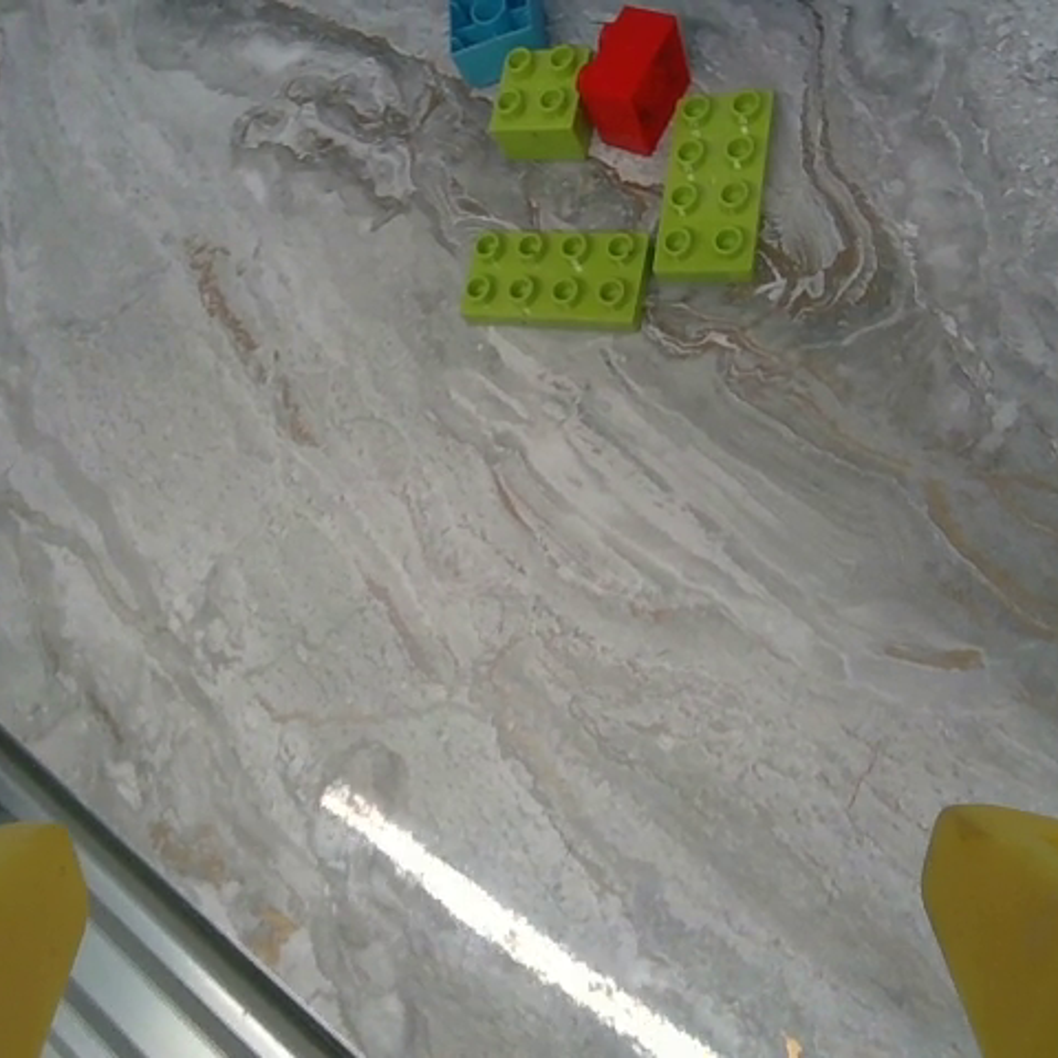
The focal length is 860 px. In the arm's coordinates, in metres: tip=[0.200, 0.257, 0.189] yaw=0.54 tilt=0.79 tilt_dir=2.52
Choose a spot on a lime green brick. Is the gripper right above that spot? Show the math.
Lime green brick: pixel (538, 120)
Where the gripper would land: (729, 794)
Gap right in the picture ~ -0.040 m
Gap up in the picture ~ 0.225 m
Picture right, in the arm's axes = (cos(yaw), sin(yaw)) = (cos(0.54), sin(0.54)) = (0.858, 0.514)
Picture up, in the arm's axes = (-sin(yaw), cos(yaw)) = (-0.514, 0.858)
Move = gap right * picture right + gap up * picture up = -0.040 * (0.858, 0.514) + 0.225 * (-0.514, 0.858) = (-0.150, 0.172) m
Target = tip + move = (0.200, 0.257) + (-0.150, 0.172) = (0.050, 0.429) m
Length of the move = sqrt((-0.150)**2 + 0.172**2) = 0.228 m
Lined up (within 0.02 m)? 0.228 >= 0.02, so no
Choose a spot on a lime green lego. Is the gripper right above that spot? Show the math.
Lime green lego: pixel (708, 221)
Where the gripper would land: (729, 794)
Gap right in the picture ~ 0.012 m (as if seen from straight overhead; perspective puts the point's pixel left of the landing spot)
Gap up in the picture ~ 0.177 m
Picture right, in the arm's axes = (cos(yaw), sin(yaw)) = (cos(0.54), sin(0.54)) = (0.858, 0.514)
Picture up, in the arm's axes = (-sin(yaw), cos(yaw)) = (-0.514, 0.858)
Move = gap right * picture right + gap up * picture up = 0.012 * (0.858, 0.514) + 0.177 * (-0.514, 0.858) = (-0.081, 0.158) m
Target = tip + move = (0.200, 0.257) + (-0.081, 0.158) = (0.119, 0.415) m
Length of the move = sqrt((-0.081)**2 + 0.158**2) = 0.178 m
Lined up (within 0.02 m)? 0.178 >= 0.02, so no
